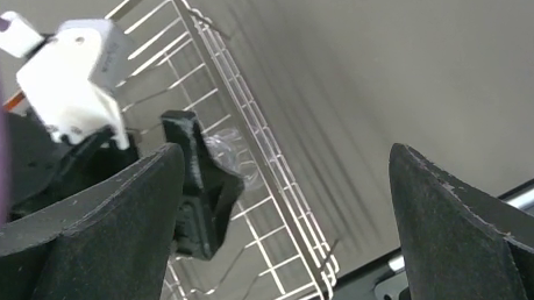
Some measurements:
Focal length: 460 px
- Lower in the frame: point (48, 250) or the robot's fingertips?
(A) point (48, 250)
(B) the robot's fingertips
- A
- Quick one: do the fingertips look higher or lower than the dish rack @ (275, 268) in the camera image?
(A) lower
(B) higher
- B
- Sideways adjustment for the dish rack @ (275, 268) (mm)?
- Left 18 mm.
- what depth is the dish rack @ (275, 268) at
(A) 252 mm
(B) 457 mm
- B
